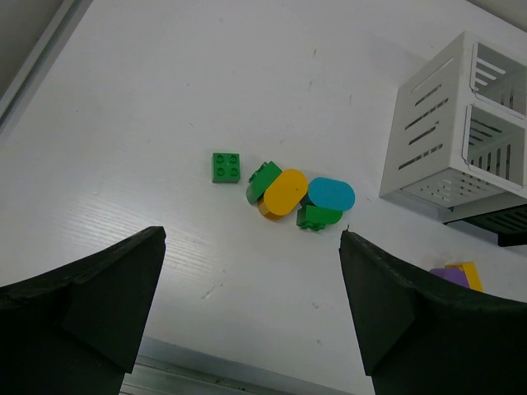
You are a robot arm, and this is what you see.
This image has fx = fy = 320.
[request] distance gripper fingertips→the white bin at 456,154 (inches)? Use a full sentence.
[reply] The white bin at 456,154 is located 11.1 in from the end effector's fingertips.
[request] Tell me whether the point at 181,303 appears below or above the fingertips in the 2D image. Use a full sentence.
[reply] In the 2D image, the point at 181,303 is below the fingertips.
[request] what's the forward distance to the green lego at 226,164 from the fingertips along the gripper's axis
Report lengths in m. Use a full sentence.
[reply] The approach depth from the fingertips to the green lego at 226,164 is about 0.193 m.
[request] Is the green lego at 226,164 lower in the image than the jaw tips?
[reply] No.
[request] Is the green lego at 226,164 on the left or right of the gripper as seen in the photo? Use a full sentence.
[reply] In the photo, the green lego at 226,164 is found to the left of the gripper.
